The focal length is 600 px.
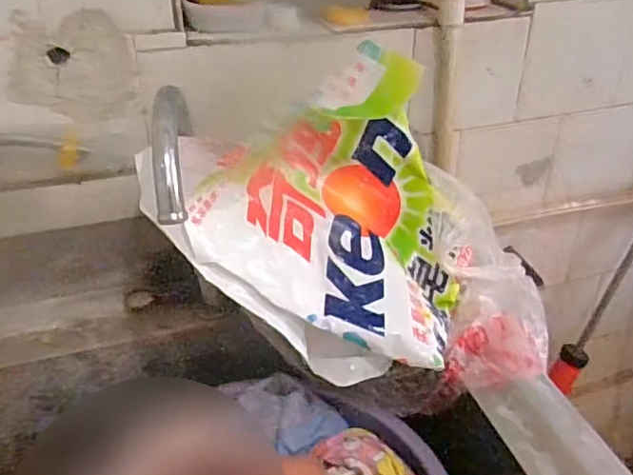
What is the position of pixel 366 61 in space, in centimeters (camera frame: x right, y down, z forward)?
(4.9, -16.9, 56.5)

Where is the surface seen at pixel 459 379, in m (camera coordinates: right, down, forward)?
(0.132, 0.131, 0.557)

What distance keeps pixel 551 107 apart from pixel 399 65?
0.30 metres

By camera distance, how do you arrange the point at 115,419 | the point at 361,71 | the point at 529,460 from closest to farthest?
1. the point at 529,460
2. the point at 361,71
3. the point at 115,419

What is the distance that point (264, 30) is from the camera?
0.62m

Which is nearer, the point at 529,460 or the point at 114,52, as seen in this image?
the point at 529,460

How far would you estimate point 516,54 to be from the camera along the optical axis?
2.289 feet

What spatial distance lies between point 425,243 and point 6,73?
17.38 inches

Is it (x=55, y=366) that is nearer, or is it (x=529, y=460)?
(x=529, y=460)

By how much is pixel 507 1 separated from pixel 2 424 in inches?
27.37

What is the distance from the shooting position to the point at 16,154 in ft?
1.97

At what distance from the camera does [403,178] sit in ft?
2.01

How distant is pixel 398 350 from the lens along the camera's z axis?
530 millimetres

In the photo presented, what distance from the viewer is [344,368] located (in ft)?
1.78

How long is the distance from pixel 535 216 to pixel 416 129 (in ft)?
0.82

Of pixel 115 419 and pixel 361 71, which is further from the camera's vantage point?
pixel 115 419

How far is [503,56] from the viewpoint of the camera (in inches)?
27.53

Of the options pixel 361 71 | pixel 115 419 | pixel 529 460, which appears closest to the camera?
pixel 529 460

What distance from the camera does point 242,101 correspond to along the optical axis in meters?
0.61

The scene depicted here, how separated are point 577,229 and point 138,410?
2.121 ft

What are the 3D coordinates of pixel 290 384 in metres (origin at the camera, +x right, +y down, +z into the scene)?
(-0.026, 0.148, 0.611)

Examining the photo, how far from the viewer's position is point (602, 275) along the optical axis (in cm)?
95.4

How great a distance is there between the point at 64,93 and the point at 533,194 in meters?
0.60
